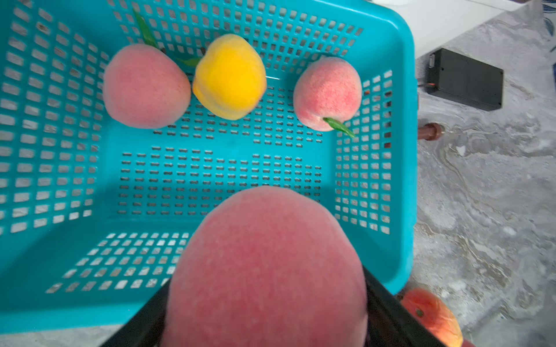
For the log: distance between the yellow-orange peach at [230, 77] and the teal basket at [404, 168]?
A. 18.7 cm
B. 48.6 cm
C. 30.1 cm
A

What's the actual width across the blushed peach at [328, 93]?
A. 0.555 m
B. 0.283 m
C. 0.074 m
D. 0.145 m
C

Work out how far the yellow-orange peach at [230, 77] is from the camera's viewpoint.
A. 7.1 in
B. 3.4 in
A

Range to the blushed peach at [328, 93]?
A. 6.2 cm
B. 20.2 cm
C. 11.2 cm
B

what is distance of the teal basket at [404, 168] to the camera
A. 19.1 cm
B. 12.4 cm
A

